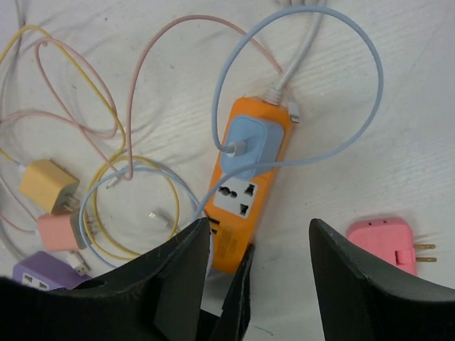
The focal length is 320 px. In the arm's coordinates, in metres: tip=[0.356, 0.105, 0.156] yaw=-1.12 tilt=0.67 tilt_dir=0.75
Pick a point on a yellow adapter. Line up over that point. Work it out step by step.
Yellow adapter: pixel (46, 184)
Going straight down, the gripper lands at: (296, 172)
Gap right in the picture ≈ -0.248 m
Gap up in the picture ≈ -0.017 m
Picture right, in the arm's axes = (cos(yaw), sin(yaw)) = (cos(-1.12), sin(-1.12)) = (0.436, -0.900)
Picture up, in the arm's axes = (-sin(yaw), cos(yaw)) = (0.900, 0.436)
Move = gap right * picture right + gap up * picture up = -0.248 * (0.436, -0.900) + (-0.017) * (0.900, 0.436) = (-0.123, 0.216) m
Goal = tip + move = (0.356, 0.105) + (-0.123, 0.216) = (0.233, 0.321) m
Distance to move = sqrt((-0.123)^2 + 0.216^2) = 0.249 m
Lined up before moving (within 0.02 m)? 0.249 >= 0.02, so no
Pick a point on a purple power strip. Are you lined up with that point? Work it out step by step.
Purple power strip: pixel (41, 271)
Going straight down, the gripper lands at: (296, 172)
Gap right in the picture ≈ -0.281 m
Gap up in the picture ≈ -0.122 m
Picture right, in the arm's axes = (cos(yaw), sin(yaw)) = (cos(-1.12), sin(-1.12)) = (0.436, -0.900)
Picture up, in the arm's axes = (-sin(yaw), cos(yaw)) = (0.900, 0.436)
Move = gap right * picture right + gap up * picture up = -0.281 * (0.436, -0.900) + (-0.122) * (0.900, 0.436) = (-0.232, 0.200) m
Goal = tip + move = (0.356, 0.105) + (-0.232, 0.200) = (0.124, 0.305) m
Distance to move = sqrt((-0.232)^2 + 0.200^2) = 0.306 m
Lined up (within 0.02 m)? 0.306 >= 0.02, so no
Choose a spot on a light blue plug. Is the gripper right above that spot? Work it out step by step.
Light blue plug: pixel (263, 135)
Going straight down, the gripper lands at: (296, 172)
Gap right in the picture ≈ -0.015 m
Gap up in the picture ≈ 0.038 m
Picture right, in the arm's axes = (cos(yaw), sin(yaw)) = (cos(-1.12), sin(-1.12)) = (0.436, -0.900)
Picture up, in the arm's axes = (-sin(yaw), cos(yaw)) = (0.900, 0.436)
Move = gap right * picture right + gap up * picture up = -0.015 * (0.436, -0.900) + 0.038 * (0.900, 0.436) = (0.028, 0.030) m
Goal = tip + move = (0.356, 0.105) + (0.028, 0.030) = (0.384, 0.135) m
Distance to move = sqrt(0.028^2 + 0.030^2) = 0.041 m
Lined up (within 0.02 m)? 0.041 >= 0.02, so no
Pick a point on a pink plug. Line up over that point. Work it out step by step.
Pink plug: pixel (385, 237)
Going straight down, the gripper lands at: (296, 172)
Gap right in the picture ≈ 0.080 m
Gap up in the picture ≈ -0.051 m
Picture right, in the arm's axes = (cos(yaw), sin(yaw)) = (cos(-1.12), sin(-1.12)) = (0.436, -0.900)
Picture up, in the arm's axes = (-sin(yaw), cos(yaw)) = (0.900, 0.436)
Move = gap right * picture right + gap up * picture up = 0.080 * (0.436, -0.900) + (-0.051) * (0.900, 0.436) = (-0.011, -0.094) m
Goal = tip + move = (0.356, 0.105) + (-0.011, -0.094) = (0.345, 0.011) m
Distance to move = sqrt((-0.011)^2 + (-0.094)^2) = 0.095 m
Lined up before moving (within 0.02 m)? 0.095 >= 0.02, so no
